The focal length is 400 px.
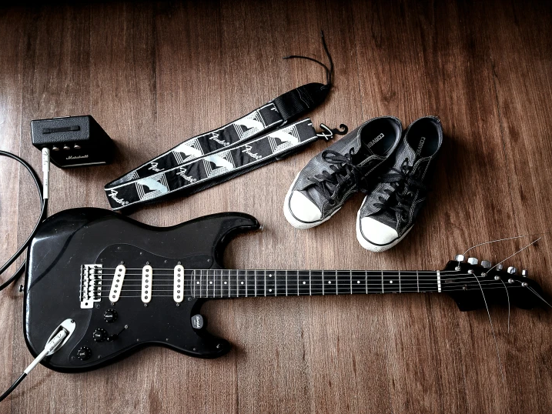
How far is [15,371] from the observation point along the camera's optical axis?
107cm

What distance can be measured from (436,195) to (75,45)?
122cm

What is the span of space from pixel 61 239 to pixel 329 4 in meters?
1.09

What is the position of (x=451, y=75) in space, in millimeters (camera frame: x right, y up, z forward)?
(576, 431, 1311)

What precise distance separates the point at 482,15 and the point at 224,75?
0.90m

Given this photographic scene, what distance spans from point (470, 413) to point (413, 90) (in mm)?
984

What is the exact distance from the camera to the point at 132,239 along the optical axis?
40.8 inches

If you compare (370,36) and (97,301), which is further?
(370,36)

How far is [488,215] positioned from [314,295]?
62 centimetres

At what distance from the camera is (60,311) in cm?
99

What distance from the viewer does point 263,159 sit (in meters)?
1.19

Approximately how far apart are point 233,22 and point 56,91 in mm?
593

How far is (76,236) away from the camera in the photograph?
1.02m

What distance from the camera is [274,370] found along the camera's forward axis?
111 cm

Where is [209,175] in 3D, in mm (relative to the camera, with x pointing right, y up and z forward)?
(-198, 95, 1169)

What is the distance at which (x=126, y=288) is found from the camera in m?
1.01

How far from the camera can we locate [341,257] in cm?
117

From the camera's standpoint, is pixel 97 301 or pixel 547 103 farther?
pixel 547 103

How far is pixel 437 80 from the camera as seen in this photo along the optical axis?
51.3 inches

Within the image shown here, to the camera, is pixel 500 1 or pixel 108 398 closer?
pixel 108 398

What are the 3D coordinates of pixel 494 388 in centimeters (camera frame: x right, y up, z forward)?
(63, -52, 115)
